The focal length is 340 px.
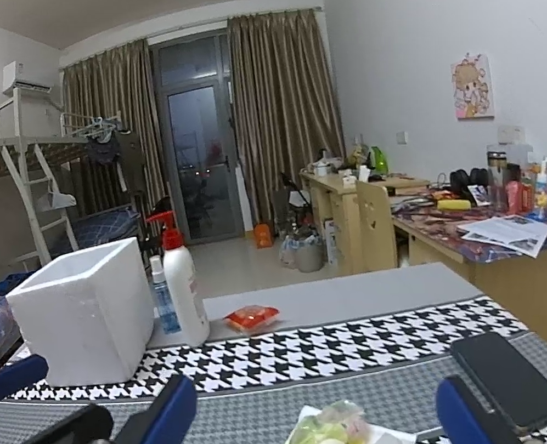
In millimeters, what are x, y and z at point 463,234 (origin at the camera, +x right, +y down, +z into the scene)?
(496, 17, 785)

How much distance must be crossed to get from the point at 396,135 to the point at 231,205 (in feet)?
7.694

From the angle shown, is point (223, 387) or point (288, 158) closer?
point (223, 387)

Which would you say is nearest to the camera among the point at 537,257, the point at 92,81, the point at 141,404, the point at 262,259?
the point at 141,404

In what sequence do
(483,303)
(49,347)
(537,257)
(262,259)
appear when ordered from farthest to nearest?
(262,259), (537,257), (483,303), (49,347)

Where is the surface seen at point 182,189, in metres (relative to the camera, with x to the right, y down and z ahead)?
(-1.125, -0.422, 4.072)

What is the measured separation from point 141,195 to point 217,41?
2079mm

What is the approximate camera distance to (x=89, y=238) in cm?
310.0

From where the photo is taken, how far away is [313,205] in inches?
122.10

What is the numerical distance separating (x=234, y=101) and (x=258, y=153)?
27.79 inches

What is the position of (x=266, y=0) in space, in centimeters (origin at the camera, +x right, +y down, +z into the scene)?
(-18.2, -277.2, 350.7)

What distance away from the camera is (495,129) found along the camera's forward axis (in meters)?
1.183

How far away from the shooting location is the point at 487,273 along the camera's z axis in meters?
0.644

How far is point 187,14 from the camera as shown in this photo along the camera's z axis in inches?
137.70

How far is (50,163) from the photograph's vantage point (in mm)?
3058

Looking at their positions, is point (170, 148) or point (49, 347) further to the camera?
point (170, 148)

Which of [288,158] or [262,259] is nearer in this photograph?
[262,259]

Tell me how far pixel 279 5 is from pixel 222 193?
2.482 meters

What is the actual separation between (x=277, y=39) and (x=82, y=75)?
2459 mm

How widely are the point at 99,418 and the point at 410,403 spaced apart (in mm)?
292

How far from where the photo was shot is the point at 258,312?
0.487m

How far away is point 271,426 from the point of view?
11.39 inches

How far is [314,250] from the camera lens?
264.9cm
